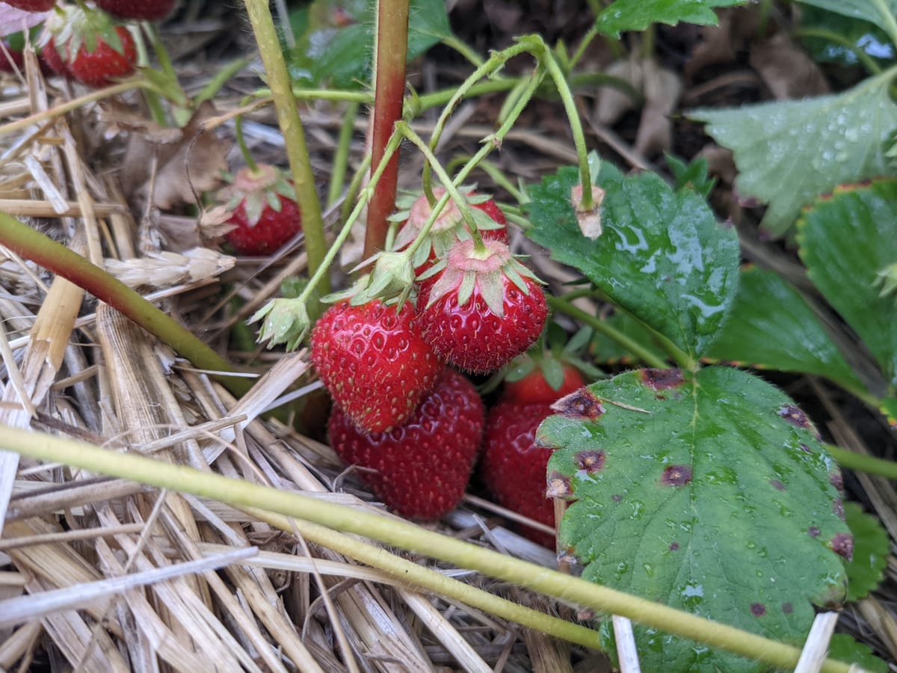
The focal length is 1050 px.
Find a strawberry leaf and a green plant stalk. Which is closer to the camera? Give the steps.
Strawberry leaf: pixel (645, 251), depth ≈ 25.1 cm
Green plant stalk: pixel (431, 579), depth ≈ 21.1 cm
Compare the depths: 21.1 < 25.1
Closer to the camera: green plant stalk
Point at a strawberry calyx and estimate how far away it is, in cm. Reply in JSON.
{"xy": [479, 274], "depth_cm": 21.9}
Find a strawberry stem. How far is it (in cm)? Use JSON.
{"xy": [243, 145], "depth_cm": 26.4}
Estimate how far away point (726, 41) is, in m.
0.331
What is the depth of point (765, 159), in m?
0.285
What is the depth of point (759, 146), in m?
0.286
